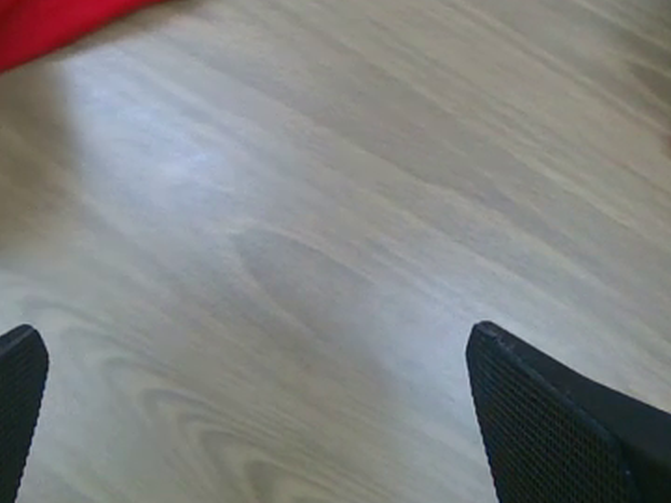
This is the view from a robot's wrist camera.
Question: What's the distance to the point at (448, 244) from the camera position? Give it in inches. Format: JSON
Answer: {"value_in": 11.1}

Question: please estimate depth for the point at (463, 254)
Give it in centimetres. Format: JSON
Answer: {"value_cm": 28.1}

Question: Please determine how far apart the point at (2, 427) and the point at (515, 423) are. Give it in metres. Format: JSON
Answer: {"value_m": 0.087}

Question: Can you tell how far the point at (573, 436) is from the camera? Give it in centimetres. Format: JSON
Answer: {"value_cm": 9.9}

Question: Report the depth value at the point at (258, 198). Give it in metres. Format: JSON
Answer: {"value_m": 0.283}

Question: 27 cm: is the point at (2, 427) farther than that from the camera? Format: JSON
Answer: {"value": false}

